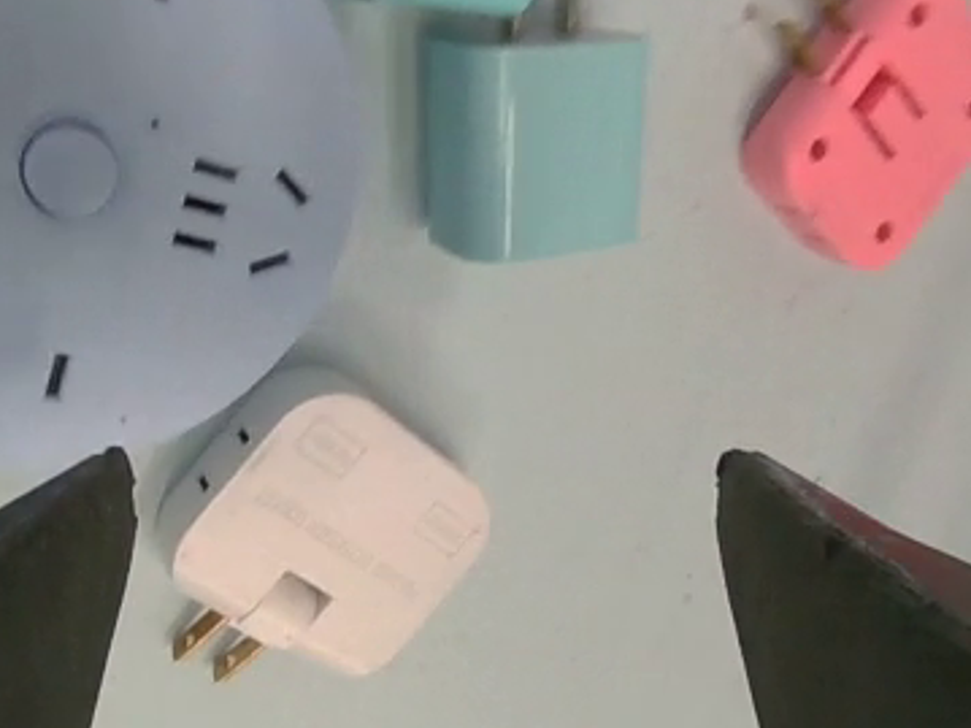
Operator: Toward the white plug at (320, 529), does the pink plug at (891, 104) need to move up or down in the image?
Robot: Down.
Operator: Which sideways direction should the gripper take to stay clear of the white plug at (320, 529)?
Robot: Right.
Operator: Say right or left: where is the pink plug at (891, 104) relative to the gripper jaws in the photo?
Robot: Right.
